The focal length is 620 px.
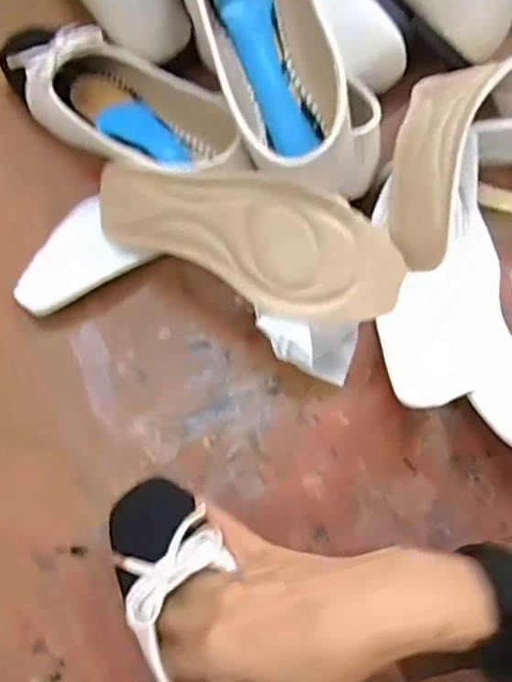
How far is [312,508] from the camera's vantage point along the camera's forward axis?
1.365 ft

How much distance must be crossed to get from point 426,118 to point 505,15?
0.144 metres

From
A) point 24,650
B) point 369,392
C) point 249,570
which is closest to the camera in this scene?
point 249,570

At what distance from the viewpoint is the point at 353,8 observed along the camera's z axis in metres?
0.523

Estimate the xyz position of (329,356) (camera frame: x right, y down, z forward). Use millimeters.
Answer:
(54, 14, 453)

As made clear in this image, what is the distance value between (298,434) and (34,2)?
0.490 m

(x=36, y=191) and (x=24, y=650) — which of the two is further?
(x=36, y=191)

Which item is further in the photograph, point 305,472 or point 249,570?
point 305,472

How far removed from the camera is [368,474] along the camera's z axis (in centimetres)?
42.7

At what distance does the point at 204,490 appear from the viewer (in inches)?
16.40

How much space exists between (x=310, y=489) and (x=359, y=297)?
0.439 ft

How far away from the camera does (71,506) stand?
1.369 feet

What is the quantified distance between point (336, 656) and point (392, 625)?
0.094 feet

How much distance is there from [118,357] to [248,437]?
0.114m

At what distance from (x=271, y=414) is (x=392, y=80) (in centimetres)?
29.9

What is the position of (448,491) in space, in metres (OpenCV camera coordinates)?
(0.134, 0.107, 0.422)

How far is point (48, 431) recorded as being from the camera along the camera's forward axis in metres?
0.445

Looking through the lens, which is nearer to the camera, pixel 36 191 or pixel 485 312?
pixel 485 312

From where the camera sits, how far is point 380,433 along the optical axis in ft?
1.443

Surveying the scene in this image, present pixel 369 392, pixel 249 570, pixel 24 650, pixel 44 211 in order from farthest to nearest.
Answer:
pixel 44 211, pixel 369 392, pixel 24 650, pixel 249 570

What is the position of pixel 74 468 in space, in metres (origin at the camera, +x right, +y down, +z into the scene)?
(-0.128, 0.092, 0.431)

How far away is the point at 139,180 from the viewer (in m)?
0.458

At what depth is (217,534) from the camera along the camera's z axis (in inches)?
13.85
